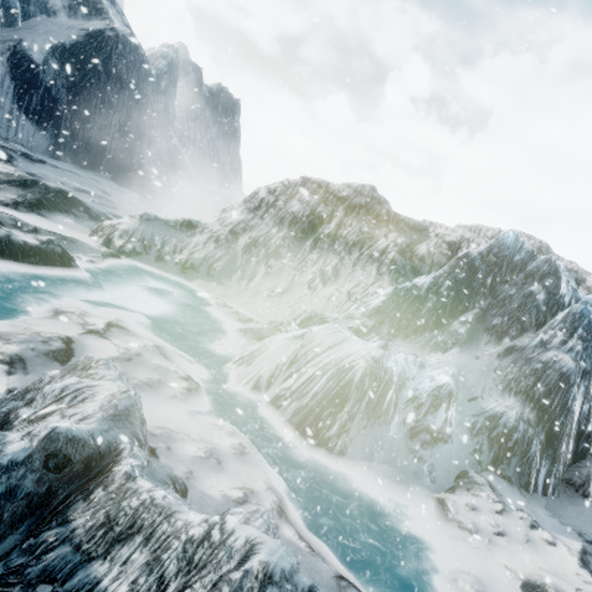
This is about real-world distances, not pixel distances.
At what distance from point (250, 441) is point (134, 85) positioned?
35.2 meters

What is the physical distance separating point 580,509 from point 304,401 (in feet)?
17.5

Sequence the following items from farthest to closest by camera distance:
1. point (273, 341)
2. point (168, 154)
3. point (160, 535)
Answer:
point (168, 154) → point (273, 341) → point (160, 535)

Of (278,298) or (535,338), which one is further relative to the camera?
(278,298)

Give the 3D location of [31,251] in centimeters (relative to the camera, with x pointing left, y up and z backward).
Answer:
(501, 91, -965)

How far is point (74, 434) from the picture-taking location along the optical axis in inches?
124

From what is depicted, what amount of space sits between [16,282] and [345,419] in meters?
6.28

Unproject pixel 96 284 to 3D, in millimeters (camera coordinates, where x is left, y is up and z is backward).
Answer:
(4215, 317, -10687)

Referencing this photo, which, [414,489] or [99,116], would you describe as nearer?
[414,489]

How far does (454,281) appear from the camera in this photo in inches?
483

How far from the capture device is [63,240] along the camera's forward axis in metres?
11.9

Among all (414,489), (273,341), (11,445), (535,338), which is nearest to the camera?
(11,445)

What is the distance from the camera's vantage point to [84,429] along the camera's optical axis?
326 cm

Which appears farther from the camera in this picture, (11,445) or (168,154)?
(168,154)

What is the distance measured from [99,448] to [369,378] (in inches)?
190

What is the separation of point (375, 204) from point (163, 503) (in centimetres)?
1531

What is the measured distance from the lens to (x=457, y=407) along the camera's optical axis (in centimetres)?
895

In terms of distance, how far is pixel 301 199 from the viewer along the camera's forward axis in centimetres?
1688

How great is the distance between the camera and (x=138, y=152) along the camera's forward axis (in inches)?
1341

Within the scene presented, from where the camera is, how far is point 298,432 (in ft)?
23.2

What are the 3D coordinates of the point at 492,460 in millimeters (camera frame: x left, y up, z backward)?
(-3510, -2879, -8296)

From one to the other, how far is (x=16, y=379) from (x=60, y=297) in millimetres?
3716

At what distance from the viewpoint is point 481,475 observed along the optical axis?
766cm
